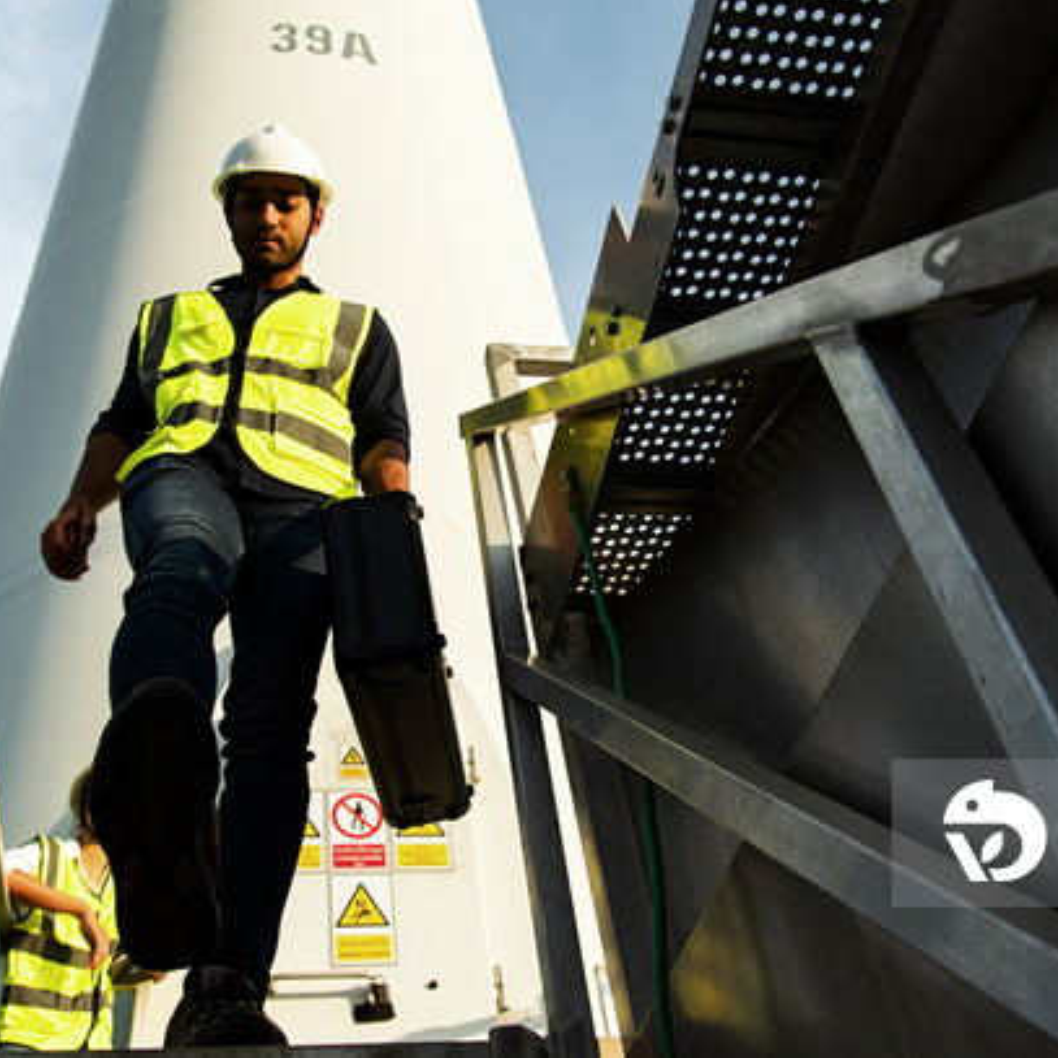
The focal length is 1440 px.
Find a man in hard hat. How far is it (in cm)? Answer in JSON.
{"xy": [243, 554], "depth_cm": 250.9}
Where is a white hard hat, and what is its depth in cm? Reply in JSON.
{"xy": [274, 159], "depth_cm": 303.1}
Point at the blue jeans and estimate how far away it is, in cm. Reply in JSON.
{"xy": [266, 666], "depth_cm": 240.0}
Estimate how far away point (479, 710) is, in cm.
388.9
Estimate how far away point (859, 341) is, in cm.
181.2
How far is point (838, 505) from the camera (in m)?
2.418
